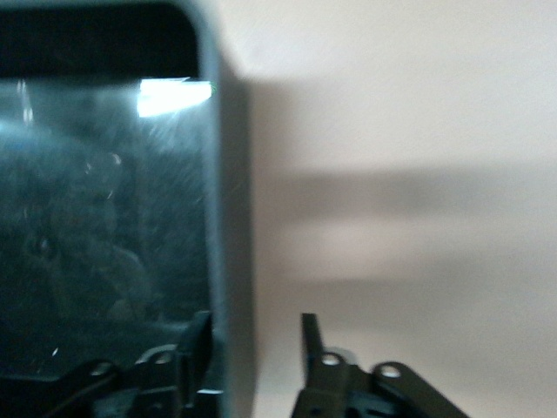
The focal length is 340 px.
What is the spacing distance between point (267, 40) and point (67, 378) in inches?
7.69

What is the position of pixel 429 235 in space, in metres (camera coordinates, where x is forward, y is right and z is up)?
(0.219, 0.097, -0.016)

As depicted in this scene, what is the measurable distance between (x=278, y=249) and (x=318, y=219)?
0.116 feet

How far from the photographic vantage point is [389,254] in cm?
22.4

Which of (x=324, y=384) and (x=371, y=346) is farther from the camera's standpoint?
(x=371, y=346)

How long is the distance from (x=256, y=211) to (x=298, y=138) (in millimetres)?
56

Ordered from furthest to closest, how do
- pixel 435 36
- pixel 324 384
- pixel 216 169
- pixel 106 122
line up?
pixel 106 122, pixel 435 36, pixel 216 169, pixel 324 384

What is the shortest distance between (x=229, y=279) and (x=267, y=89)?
0.402ft

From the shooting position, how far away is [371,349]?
0.240m

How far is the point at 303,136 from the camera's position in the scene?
21.4cm

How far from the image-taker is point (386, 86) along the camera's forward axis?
204mm

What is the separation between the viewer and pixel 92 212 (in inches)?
9.45

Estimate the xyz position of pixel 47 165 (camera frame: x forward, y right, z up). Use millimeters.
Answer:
(237, -165, 32)

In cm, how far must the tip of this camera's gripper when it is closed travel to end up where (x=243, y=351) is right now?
3.2

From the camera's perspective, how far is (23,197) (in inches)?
9.58

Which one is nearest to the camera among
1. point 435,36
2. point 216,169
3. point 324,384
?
point 324,384

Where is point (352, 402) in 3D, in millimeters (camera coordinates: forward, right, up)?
(104, 22, -60)

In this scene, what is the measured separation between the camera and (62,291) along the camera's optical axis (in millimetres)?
256

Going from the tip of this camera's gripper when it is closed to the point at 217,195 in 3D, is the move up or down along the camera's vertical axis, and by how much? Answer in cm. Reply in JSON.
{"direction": "up", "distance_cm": 6.6}

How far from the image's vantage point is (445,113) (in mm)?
203

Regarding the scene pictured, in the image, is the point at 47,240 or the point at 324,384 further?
the point at 47,240

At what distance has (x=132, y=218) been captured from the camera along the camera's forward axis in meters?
0.238

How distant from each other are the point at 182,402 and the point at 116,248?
168 millimetres

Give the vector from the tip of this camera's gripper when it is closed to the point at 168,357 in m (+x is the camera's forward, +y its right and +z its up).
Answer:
(-0.046, -0.029, 0.008)

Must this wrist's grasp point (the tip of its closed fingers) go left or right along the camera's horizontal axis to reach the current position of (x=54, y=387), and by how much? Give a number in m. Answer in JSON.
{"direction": "left", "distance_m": 0.058}

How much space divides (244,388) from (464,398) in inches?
6.49

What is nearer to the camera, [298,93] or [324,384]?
[324,384]
